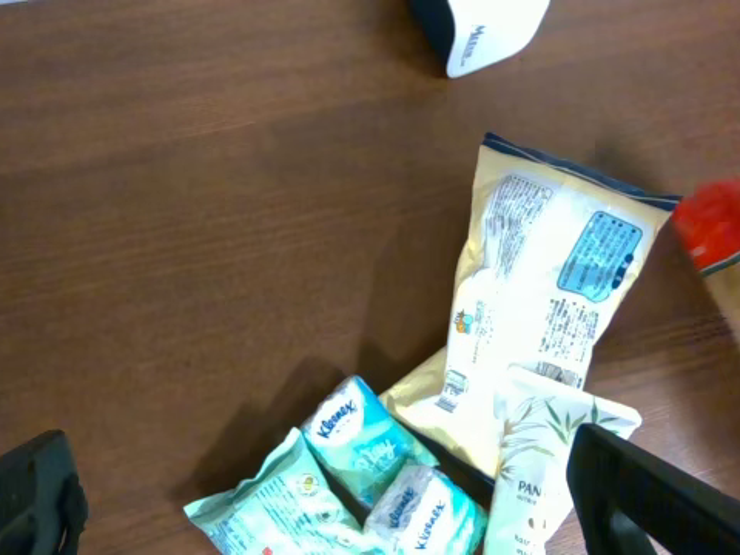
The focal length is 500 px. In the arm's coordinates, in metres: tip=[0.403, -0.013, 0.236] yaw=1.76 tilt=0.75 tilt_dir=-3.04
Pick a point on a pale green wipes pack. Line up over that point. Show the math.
Pale green wipes pack: at (281, 515)
Spot straight below the gripper: (294, 437)
Offset right in the picture ~ -0.006 m
Offset up in the picture ~ -0.044 m
Picture right, in the arm's axes = (cos(yaw), sin(yaw)) = (cos(1.76), sin(1.76)) = (-0.188, 0.982)
Picture up, in the arm's axes = (-sin(yaw), cos(yaw)) = (-0.982, -0.188)
Move = offset right * picture right + offset up * picture up = -0.006 * (-0.188, 0.982) + (-0.044) * (-0.982, -0.188) = (0.044, 0.002) m
New position = tip + move = (0.403, -0.013) + (0.044, 0.002) = (0.447, -0.011) m
Distance to move = sqrt(0.044**2 + 0.002**2) = 0.044 m
Lined up before moving (within 0.02 m)? 0.044 >= 0.02, so no
